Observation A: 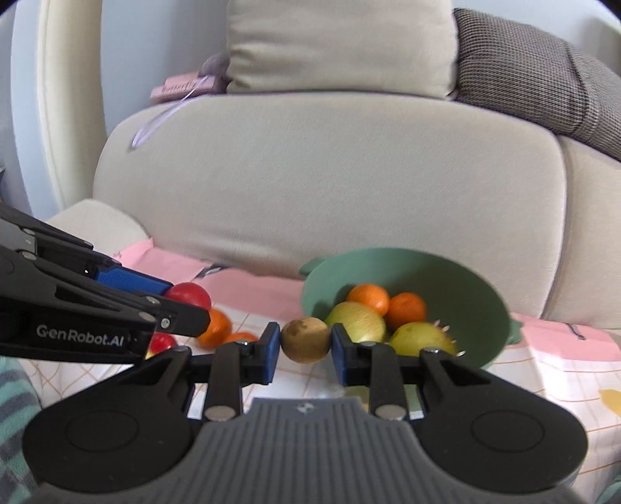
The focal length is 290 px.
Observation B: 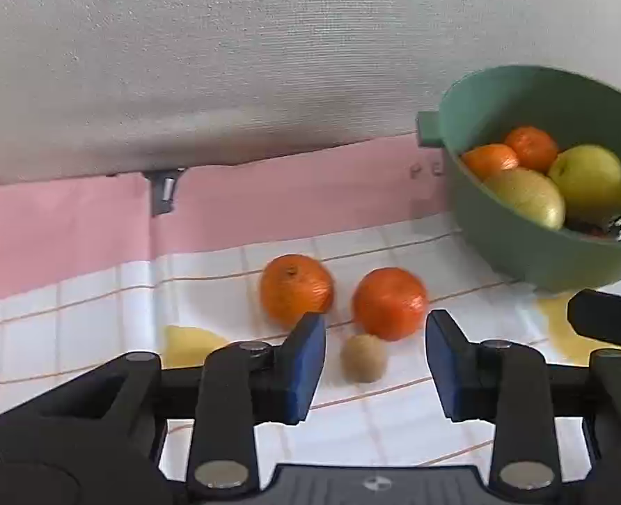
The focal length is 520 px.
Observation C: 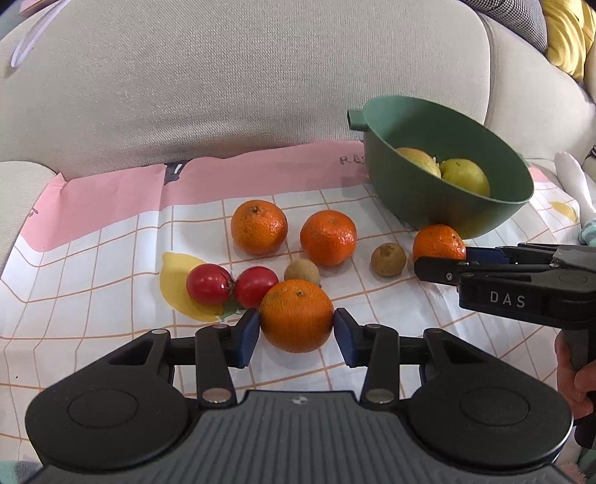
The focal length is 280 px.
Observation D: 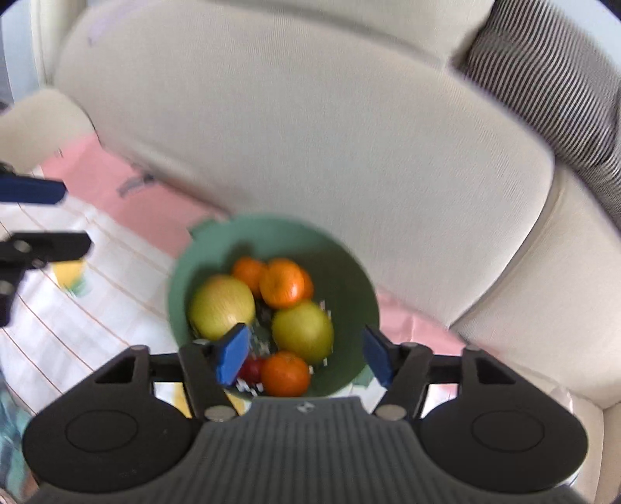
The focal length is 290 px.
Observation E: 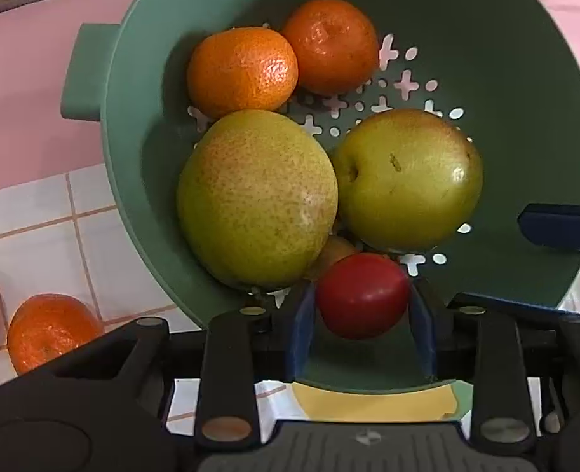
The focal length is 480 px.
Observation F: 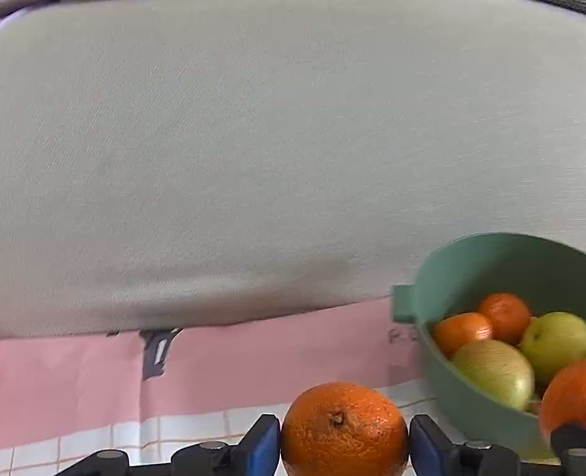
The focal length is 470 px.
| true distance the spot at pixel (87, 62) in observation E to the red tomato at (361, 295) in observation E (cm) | 11.3 |
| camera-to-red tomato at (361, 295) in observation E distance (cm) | 14.2 |
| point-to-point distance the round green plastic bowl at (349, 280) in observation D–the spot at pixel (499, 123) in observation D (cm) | 27.8 |
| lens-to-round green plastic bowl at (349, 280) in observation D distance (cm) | 30.8 |
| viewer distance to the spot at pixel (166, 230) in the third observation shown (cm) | 23.0 |
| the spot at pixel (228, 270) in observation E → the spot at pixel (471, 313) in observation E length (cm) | 9.5 |
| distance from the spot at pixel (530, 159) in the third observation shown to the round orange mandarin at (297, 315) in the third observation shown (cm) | 74.4 |
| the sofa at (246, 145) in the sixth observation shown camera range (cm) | 38.6 |
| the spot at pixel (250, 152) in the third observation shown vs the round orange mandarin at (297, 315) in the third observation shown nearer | round orange mandarin at (297, 315) in the third observation shown |
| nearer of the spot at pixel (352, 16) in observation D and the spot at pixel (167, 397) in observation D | spot at pixel (167, 397) in observation D |
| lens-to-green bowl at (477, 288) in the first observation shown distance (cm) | 27.8 |
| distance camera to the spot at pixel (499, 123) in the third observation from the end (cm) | 27.9 |
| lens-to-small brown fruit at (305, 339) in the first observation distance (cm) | 13.3 |
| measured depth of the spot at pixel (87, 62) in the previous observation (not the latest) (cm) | 13.5 |
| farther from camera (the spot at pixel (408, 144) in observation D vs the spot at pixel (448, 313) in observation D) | spot at pixel (448, 313) in observation D |
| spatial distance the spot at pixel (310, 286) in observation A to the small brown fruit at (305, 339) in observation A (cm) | 14.5 |
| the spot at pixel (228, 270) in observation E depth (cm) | 17.4 |
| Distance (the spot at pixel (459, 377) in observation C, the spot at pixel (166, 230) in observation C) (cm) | 24.1 |
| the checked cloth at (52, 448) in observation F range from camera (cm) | 29.6 |
